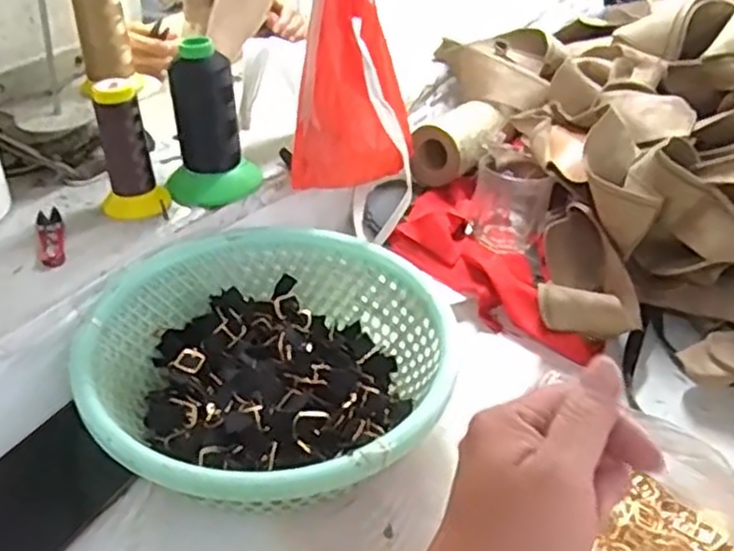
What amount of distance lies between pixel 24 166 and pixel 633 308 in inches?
23.90

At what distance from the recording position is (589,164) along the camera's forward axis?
660 millimetres

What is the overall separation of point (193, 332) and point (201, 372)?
0.057m

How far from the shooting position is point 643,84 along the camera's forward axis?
72.5 centimetres

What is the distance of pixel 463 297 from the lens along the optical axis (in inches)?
26.75

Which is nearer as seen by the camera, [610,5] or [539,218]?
[539,218]

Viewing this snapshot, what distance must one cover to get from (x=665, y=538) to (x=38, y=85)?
0.700 meters

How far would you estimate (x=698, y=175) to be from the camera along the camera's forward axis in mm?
601

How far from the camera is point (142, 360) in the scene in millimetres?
579

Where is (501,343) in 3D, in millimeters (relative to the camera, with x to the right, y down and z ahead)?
(118, 60, 651)

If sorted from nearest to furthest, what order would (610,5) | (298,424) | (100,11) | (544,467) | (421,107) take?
(544,467) → (298,424) → (100,11) → (421,107) → (610,5)

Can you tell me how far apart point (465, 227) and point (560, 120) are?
145 mm

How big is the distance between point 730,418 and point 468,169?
0.346 metres

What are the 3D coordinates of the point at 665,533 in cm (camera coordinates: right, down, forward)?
(19.5, 16.9, 48.6)

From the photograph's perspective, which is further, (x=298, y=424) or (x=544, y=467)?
(x=298, y=424)

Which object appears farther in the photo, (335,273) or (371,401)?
(335,273)

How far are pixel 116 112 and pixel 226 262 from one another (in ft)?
0.510

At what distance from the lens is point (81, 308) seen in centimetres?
54.9

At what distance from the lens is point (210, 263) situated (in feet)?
2.048

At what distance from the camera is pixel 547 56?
847mm

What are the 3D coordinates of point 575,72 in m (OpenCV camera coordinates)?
(0.213, -0.207, 0.754)

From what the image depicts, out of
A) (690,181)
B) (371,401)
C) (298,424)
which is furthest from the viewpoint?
(690,181)

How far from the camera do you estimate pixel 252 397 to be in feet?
1.665
